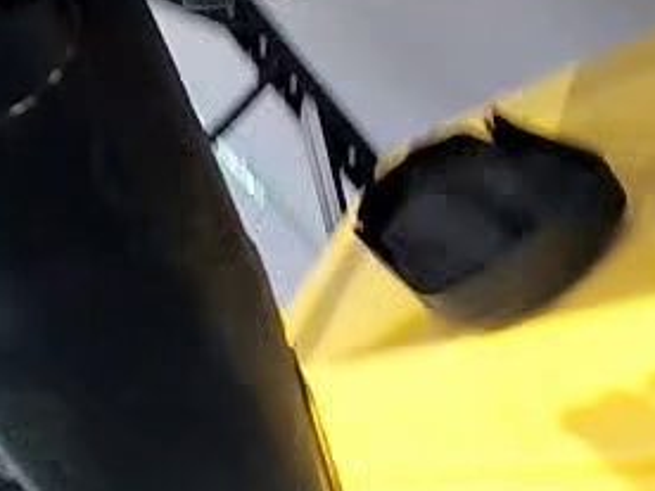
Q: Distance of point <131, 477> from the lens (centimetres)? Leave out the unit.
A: 7.2
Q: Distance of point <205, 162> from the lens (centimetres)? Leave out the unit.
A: 6.4
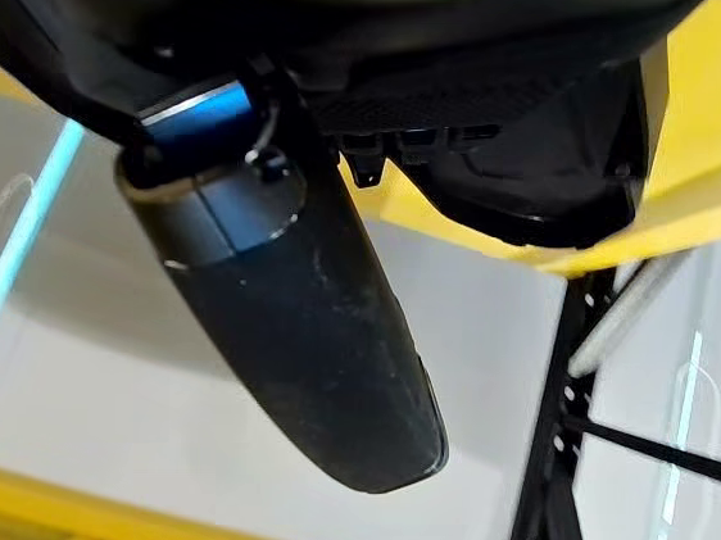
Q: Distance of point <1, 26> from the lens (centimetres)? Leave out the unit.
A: 19.1
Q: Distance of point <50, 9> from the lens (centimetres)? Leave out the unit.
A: 17.6
